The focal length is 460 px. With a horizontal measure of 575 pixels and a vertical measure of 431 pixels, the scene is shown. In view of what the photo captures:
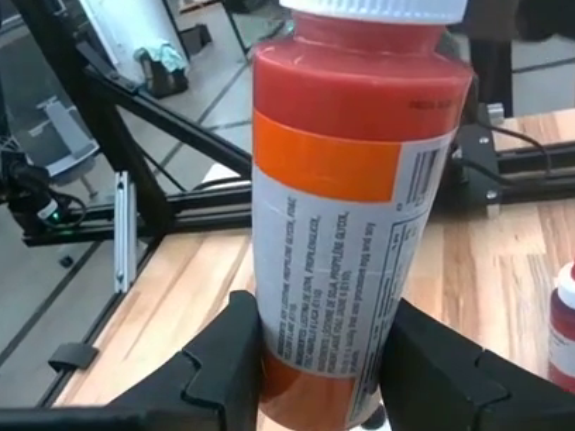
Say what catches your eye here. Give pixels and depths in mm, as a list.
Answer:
- orange bottle [348, 228]: 70 mm

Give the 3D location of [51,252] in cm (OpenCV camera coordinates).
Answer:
(-132.8, 21.1, 249.4)

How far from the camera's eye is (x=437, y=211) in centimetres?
48.9

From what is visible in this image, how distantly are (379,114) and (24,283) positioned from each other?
2.67 meters

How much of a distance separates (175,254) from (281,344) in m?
0.52

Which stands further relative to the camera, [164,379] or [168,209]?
[168,209]

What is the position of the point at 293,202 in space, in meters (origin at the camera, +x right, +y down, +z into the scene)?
(0.001, -0.002, 0.071)

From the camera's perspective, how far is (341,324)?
8.0 cm

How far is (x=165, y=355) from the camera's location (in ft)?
1.46

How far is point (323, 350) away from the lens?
83mm

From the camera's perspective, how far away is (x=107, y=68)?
0.50m

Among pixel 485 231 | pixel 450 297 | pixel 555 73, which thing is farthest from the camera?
pixel 555 73

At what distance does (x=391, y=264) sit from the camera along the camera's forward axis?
2.98 inches

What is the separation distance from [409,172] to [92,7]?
14.239 ft

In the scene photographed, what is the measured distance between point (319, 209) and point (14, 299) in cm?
260.1

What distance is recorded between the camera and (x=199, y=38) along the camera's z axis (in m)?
4.88

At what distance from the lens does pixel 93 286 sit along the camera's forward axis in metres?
2.14

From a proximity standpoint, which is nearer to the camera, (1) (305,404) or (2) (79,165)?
(1) (305,404)
